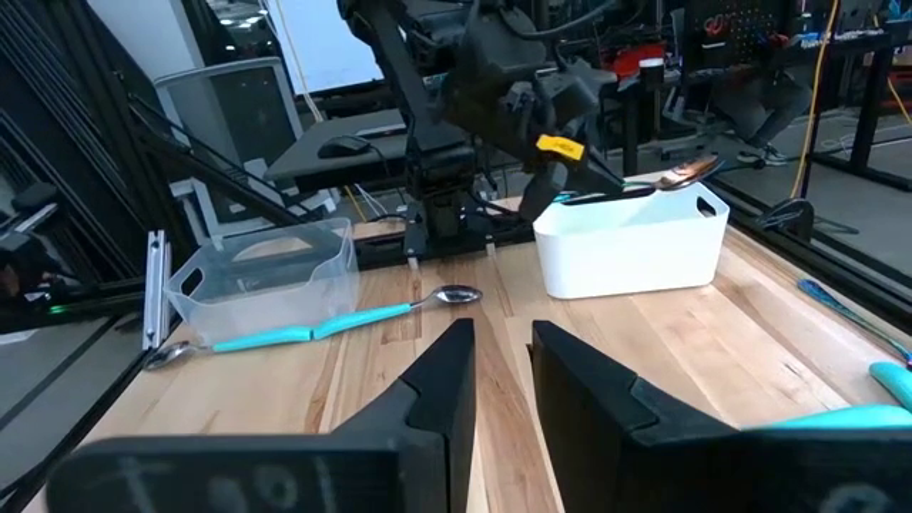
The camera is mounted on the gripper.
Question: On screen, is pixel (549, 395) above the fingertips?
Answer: No.

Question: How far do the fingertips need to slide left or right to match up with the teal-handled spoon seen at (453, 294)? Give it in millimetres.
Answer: Something like 24 mm left.

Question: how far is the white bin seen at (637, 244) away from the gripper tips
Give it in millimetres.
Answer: Something like 389 mm.

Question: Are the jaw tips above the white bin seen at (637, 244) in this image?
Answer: No.

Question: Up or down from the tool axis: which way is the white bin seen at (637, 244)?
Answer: In the gripper's frame, pointing straight at the white bin seen at (637, 244) requires the gripper to move down.

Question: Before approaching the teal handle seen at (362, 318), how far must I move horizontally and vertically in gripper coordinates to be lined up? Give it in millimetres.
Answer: Move the gripper 125 mm left and 189 mm down.

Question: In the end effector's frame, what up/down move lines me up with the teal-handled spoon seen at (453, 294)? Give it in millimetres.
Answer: It's 175 mm down.

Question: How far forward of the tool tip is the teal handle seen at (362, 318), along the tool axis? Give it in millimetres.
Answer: Estimated 358 mm.

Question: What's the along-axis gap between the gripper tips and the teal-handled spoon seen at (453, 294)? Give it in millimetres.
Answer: About 392 mm.

